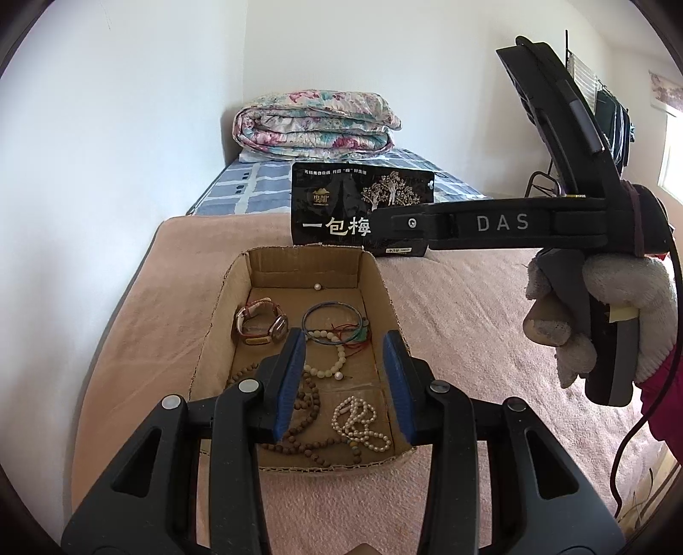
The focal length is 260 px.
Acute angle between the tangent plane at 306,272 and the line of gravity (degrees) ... 16°
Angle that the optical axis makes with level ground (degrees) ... 38°
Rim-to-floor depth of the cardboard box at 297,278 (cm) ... 5 centimeters
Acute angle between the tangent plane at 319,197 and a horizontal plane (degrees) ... 67°
